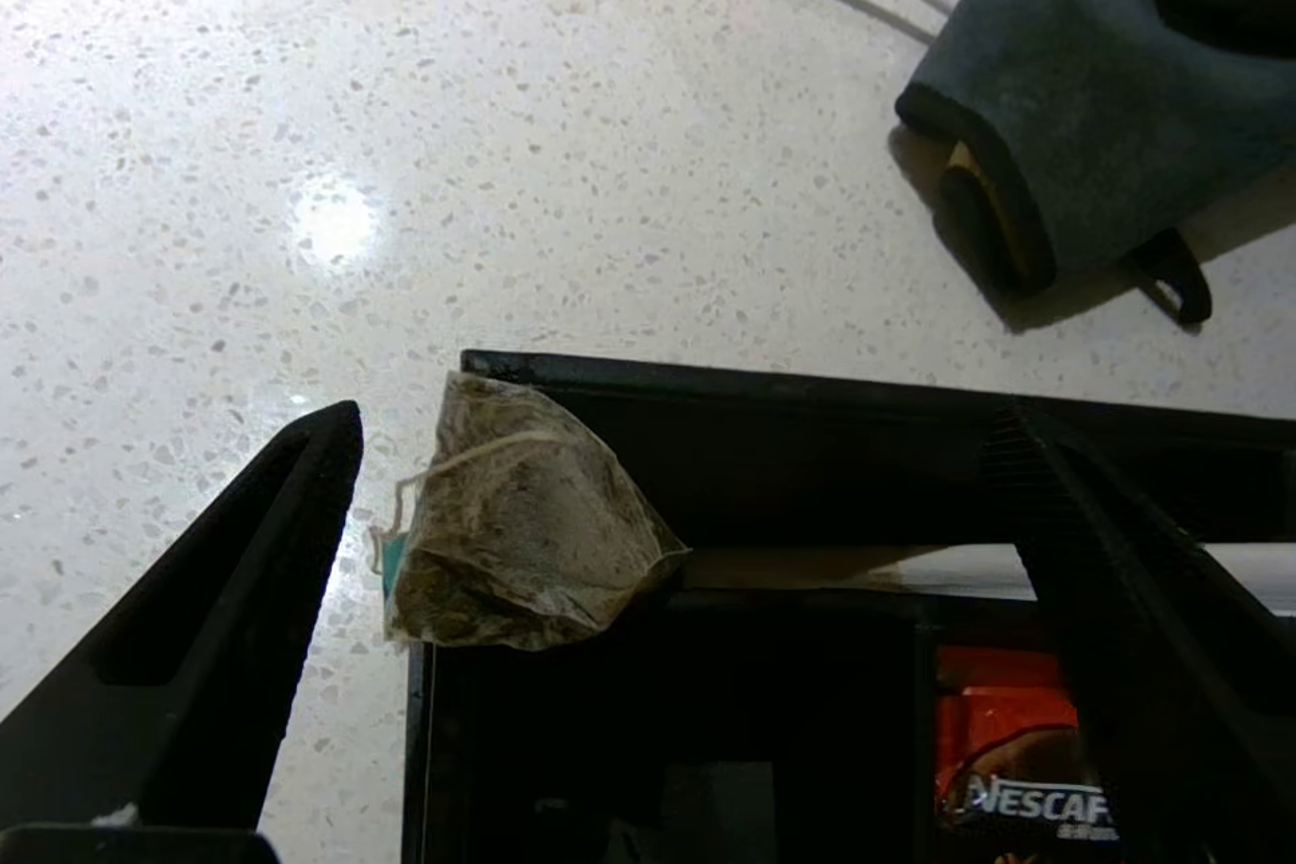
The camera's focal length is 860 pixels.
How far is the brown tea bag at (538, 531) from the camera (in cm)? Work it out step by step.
Real size ≈ 3.5 cm
Opposite edges: (488, 645), (585, 425)
Size in pixels = √((585 - 488)² + (645 - 425)²) = 240 px
Distance = focal length · real size / size in pixels = 860 · 3.5 / 240 = 12.5 cm
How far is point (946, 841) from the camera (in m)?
0.173
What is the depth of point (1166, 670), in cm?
8.1
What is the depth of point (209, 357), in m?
0.228
